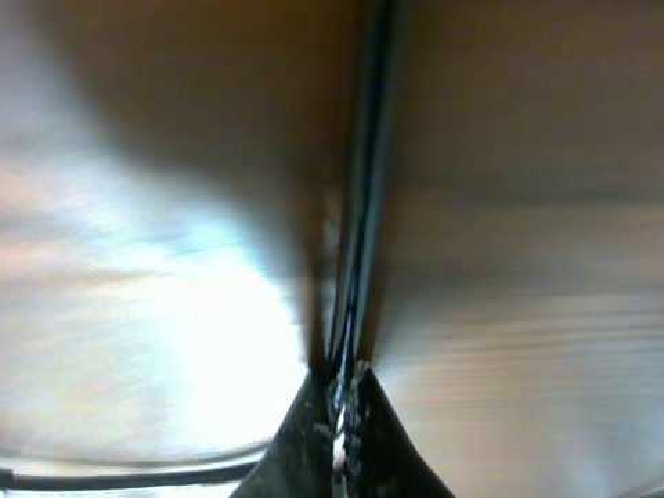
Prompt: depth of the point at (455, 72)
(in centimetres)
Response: 5.0 centimetres, roughly.

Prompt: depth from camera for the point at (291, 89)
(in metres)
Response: Close to 0.050 metres.

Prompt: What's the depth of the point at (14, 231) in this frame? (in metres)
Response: The point at (14, 231) sits about 0.064 metres away.

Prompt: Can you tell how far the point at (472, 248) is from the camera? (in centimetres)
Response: 7.1 centimetres, roughly.

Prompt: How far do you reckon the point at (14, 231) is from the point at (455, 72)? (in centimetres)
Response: It comes to 6.4 centimetres.

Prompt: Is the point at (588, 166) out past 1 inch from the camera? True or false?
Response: True

